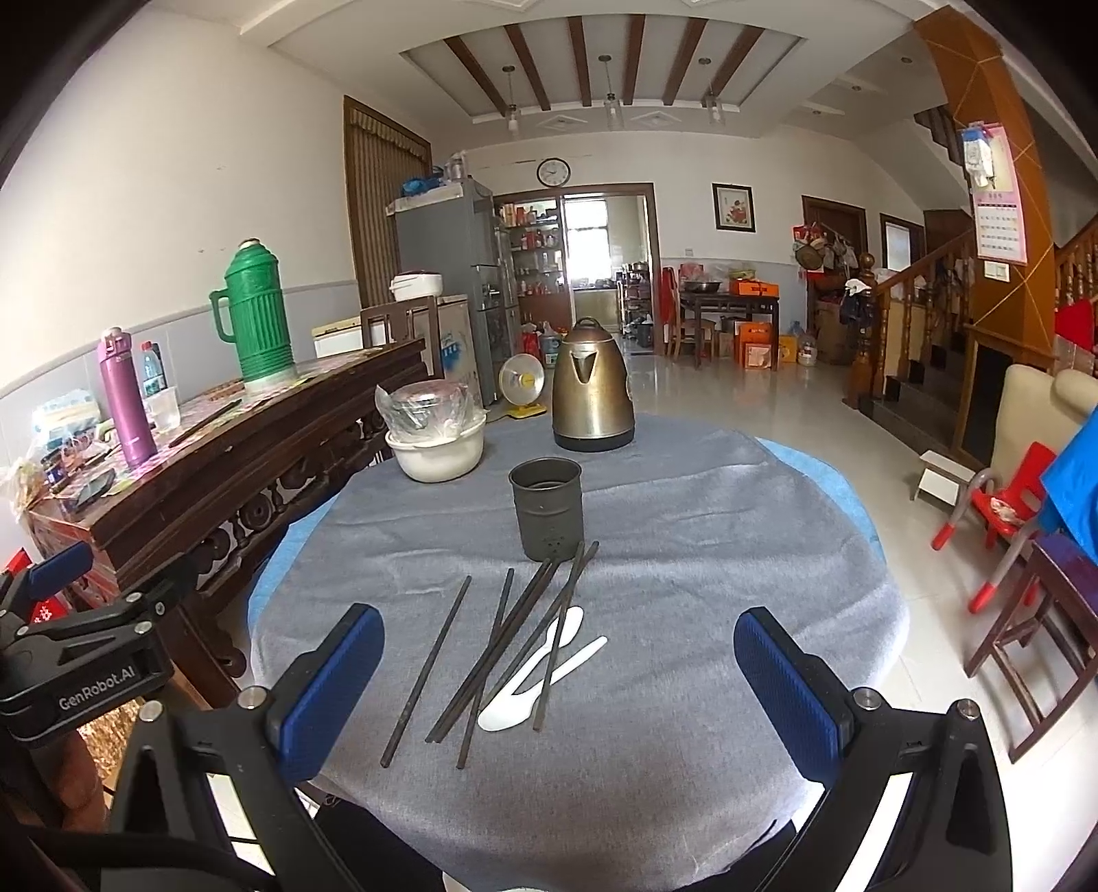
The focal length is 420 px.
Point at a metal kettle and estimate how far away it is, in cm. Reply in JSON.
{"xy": [592, 404], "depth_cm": 73.2}
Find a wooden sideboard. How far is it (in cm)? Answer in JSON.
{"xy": [219, 499], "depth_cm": 45.8}
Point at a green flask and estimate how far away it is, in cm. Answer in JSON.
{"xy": [253, 289], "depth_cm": 62.3}
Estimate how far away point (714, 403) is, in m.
2.898
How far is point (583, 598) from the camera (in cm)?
42.9
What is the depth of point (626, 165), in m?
3.658
